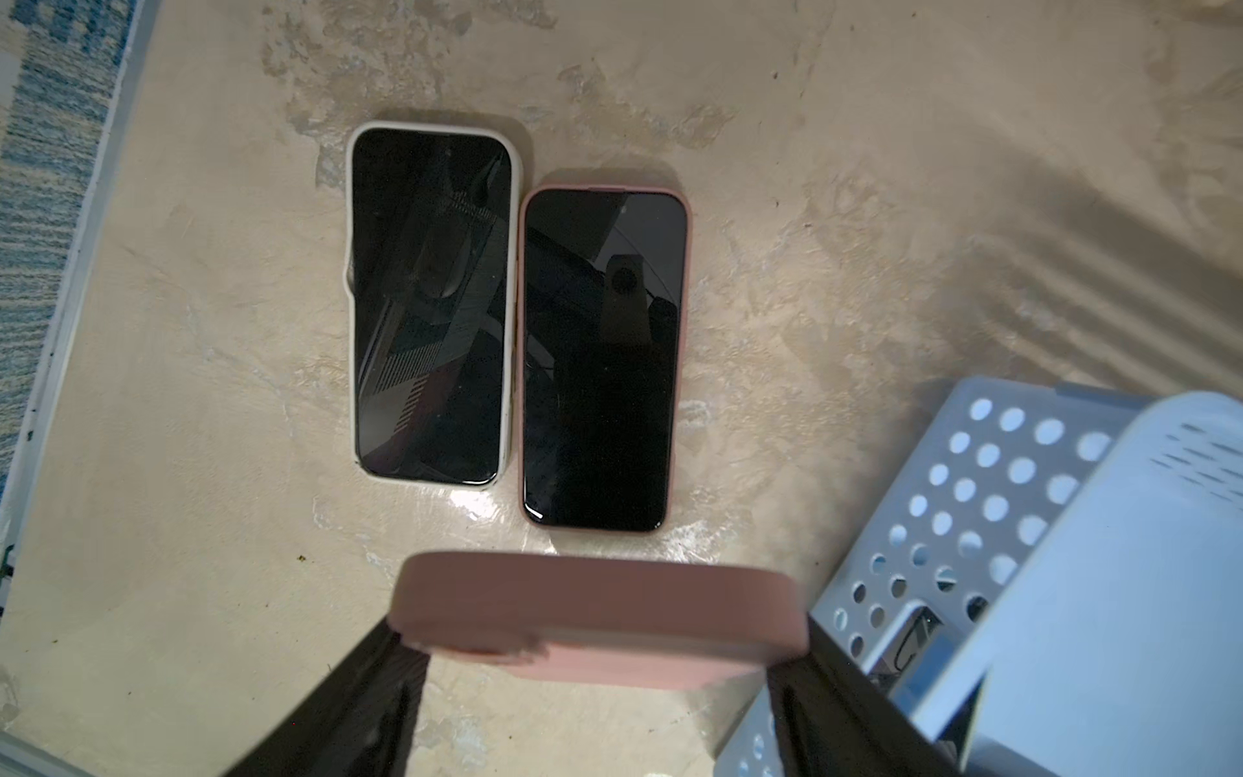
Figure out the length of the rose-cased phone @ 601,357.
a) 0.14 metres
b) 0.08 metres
a
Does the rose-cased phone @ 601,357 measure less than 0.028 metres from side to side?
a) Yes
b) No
b
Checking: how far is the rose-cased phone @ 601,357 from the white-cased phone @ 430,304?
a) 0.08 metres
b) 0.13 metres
a
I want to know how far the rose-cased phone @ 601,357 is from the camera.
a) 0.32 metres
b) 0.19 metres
b
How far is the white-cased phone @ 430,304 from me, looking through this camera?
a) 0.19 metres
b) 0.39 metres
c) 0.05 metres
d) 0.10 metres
a
